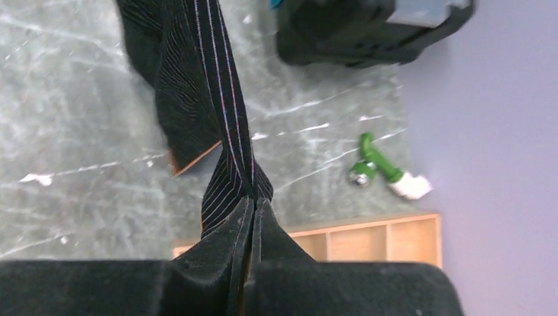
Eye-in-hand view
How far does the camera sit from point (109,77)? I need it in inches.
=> Somewhere near 17.0in.
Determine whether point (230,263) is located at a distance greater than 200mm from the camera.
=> no
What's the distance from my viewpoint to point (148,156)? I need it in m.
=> Estimated at 0.448m.
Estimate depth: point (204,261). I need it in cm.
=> 7.6cm.
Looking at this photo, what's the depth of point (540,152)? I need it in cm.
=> It's roughly 42.2cm from the lens.
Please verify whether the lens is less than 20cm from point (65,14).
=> no
